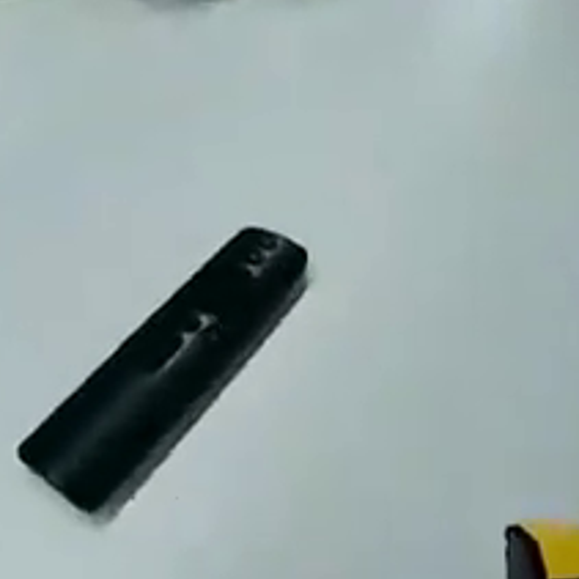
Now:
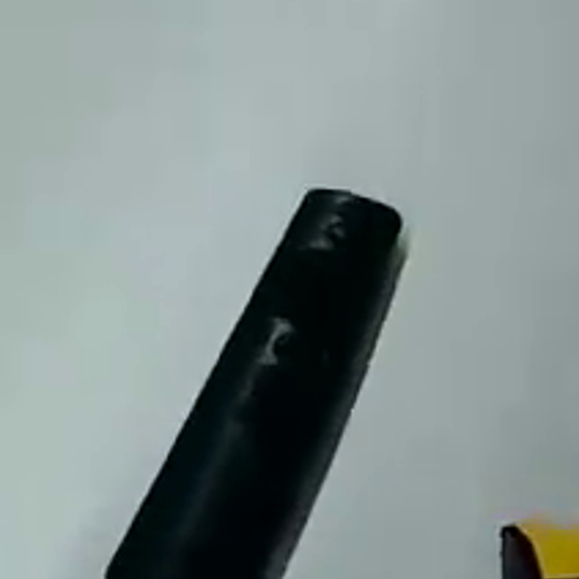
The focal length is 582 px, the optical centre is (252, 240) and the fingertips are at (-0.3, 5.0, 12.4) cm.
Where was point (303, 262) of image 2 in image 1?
[227, 276]
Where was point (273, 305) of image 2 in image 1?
[194, 302]
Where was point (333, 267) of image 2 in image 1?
[251, 283]
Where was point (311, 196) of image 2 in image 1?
[244, 231]
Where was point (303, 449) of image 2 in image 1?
[185, 399]
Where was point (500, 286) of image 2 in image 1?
[383, 320]
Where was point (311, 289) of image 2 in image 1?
[228, 296]
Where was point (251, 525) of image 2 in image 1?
[131, 437]
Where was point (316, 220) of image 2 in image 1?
[245, 249]
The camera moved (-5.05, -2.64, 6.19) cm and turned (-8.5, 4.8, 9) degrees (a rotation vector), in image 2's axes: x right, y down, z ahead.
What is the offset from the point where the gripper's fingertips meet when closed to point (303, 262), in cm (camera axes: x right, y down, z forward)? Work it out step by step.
Same point in image 1: (227, 276)
Lens distortion: small
With the camera's turn undone = (227, 276) rotated by (8.5, -4.8, -9) degrees = (177, 197)
Parallax in x = 177 - 303 = -126 px
Pixels from centre = 177 - 252 = -75 px
Depth = (focal length * move right - pixels from centre * move ahead) / parallax = (582 * (-5.05) - (-75) * 6.19) / (-126) = (-2939.1 - (-464.25)) / (-126) = -2474.85 / (-126) = 19.6 cm
Right of the camera = (x - centre x) * depth / focal length = (303 - 252) * 19.6 / 582 = 1.7 cm
Down from the camera = (y - centre y) * depth / focal length = (262 - 240) * 19.6 / 582 = 0.7 cm
Offset = (right, down, depth) - fingertips = (1.7, 0.7, 19.6) - (-0.3, 5.0, 12.4) = (2.0, -4.3, 7.2) cm
Between the fingers? no
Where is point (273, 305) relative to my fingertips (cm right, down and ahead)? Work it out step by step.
Same point in image 1: (194, 302)
Lens distortion: small
With the camera's turn undone = (194, 302) rotated by (8.5, -4.8, -9) degrees = (149, 228)
Parallax in x = 149 - 273 = -124 px
Pixels from centre = 149 - 252 = -103 px
Depth = (focal length * move right - pixels from centre * move ahead) / parallax = (582 * (-5.05) - (-103) * 6.19) / (-124) = (-2939.1 - (-637.57)) / (-124) = -2301.53 / (-124) = 18.6 cm
Right of the camera = (x - centre x) * depth / focal length = (273 - 252) * 18.6 / 582 = 0.7 cm
Down from the camera = (y - centre y) * depth / focal length = (305 - 240) * 18.6 / 582 = 2.1 cm
Offset = (right, down, depth) - fingertips = (0.7, 2.1, 18.6) - (-0.3, 5.0, 12.4) = (1.0, -2.9, 6.2) cm
Between the fingers? no
